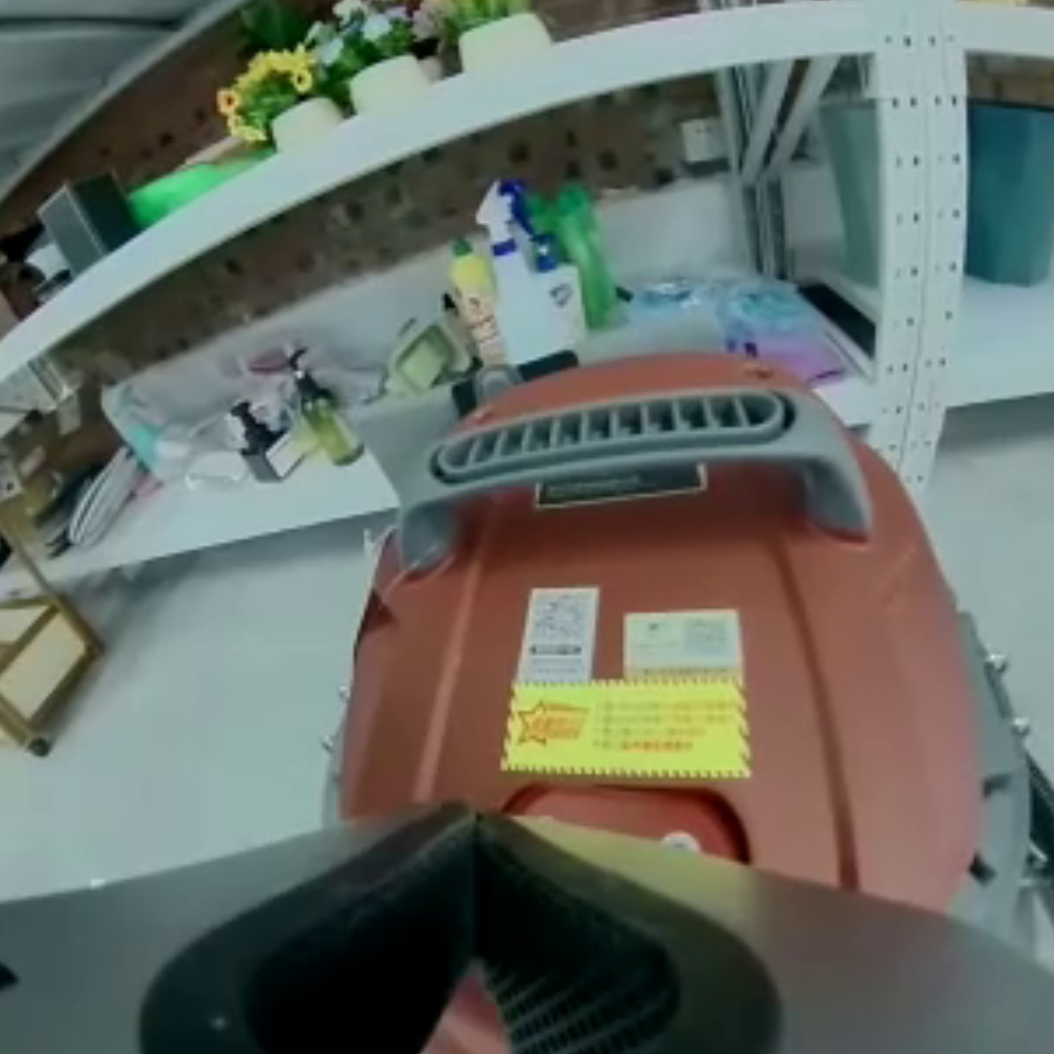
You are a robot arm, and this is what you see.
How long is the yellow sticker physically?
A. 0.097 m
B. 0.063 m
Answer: B
